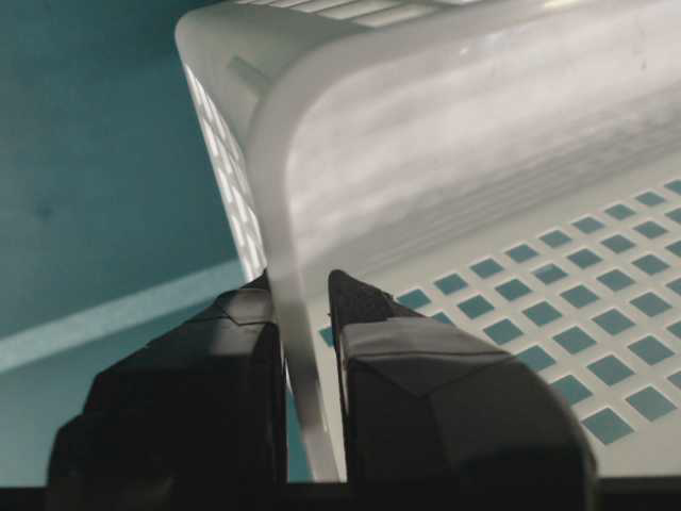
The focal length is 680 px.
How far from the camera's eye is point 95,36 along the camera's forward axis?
206 mm

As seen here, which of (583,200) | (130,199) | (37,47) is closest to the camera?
(37,47)

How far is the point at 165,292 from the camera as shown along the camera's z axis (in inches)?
9.83

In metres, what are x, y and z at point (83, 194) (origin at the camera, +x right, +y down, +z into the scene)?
(-0.081, -0.019, 0.223)

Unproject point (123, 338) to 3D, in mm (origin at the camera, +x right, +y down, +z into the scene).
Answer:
(-76, 32, 251)

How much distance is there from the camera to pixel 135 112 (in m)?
0.219

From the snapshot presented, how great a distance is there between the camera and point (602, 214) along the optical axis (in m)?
0.261

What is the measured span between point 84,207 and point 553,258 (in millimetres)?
166

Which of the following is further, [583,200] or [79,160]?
[583,200]

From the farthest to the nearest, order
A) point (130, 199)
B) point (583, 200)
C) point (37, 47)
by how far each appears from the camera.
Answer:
point (583, 200)
point (130, 199)
point (37, 47)

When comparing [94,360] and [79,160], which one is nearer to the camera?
[79,160]

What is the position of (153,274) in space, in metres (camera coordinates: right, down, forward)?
(-0.063, 0.008, 0.245)

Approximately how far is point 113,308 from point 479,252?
136 mm

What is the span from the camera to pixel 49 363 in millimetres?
243

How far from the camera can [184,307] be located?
10.06 inches

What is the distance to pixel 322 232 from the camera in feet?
0.765

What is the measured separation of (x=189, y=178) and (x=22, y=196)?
0.054 m

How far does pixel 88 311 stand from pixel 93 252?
0.90 inches

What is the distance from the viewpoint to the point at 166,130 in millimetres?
226

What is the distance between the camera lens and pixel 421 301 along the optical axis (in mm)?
238

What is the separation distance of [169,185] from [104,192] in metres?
0.022

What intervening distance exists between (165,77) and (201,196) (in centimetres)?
4.3
